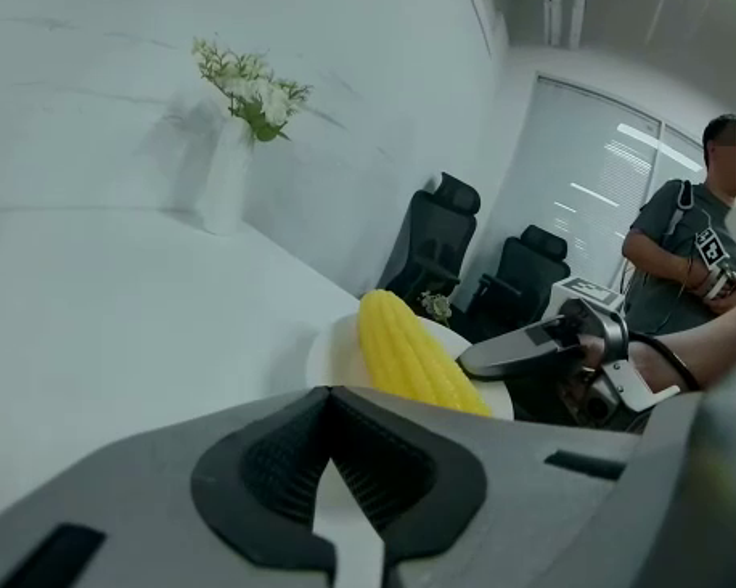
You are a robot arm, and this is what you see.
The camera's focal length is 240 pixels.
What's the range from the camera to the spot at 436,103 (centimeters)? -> 98.0 cm.
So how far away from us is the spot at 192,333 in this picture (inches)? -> Roughly 7.1 in.
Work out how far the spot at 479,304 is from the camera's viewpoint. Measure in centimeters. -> It's 171.3 cm away.
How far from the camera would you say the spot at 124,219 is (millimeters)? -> 272 mm.
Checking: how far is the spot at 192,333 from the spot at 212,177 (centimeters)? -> I get 29.6 cm.
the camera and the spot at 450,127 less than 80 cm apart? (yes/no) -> No.
